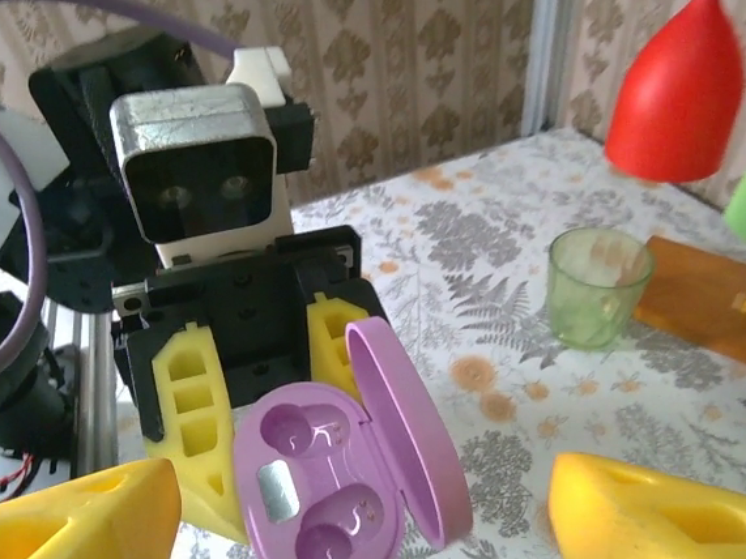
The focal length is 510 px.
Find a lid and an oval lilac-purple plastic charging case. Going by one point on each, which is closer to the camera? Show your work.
Lid: pixel (410, 431), depth ≈ 10.7 cm
Oval lilac-purple plastic charging case: pixel (329, 470), depth ≈ 13.7 cm
Comparison: 10.7 < 13.7
Closer to the camera: lid
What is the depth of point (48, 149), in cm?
25.9
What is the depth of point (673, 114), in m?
0.345
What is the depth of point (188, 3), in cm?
59.1
